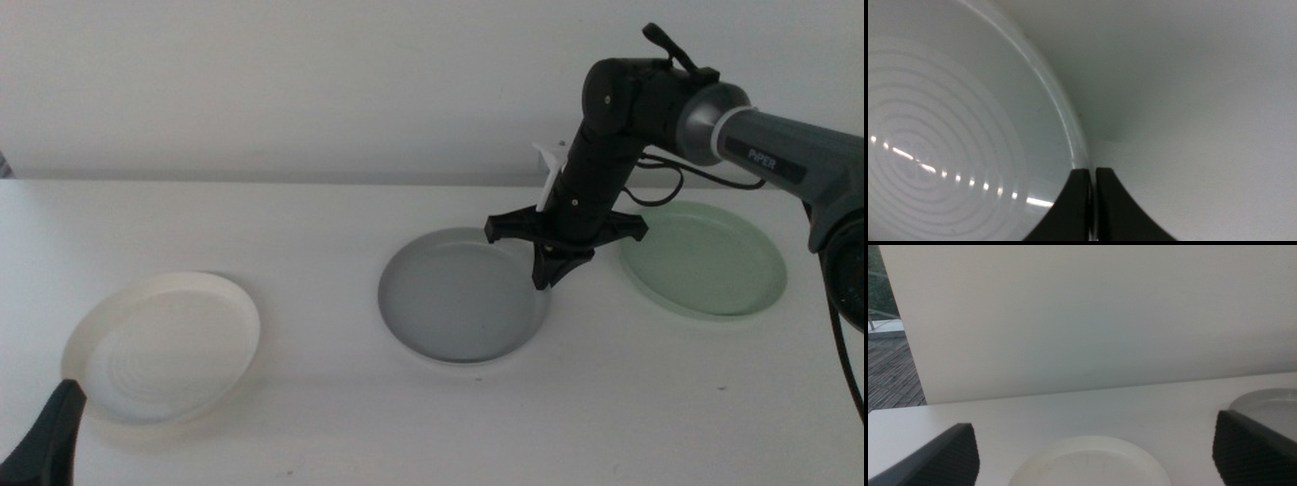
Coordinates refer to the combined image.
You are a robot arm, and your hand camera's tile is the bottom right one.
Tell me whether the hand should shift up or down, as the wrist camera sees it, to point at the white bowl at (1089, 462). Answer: Down
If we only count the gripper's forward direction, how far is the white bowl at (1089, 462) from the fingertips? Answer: Approx. 23 cm
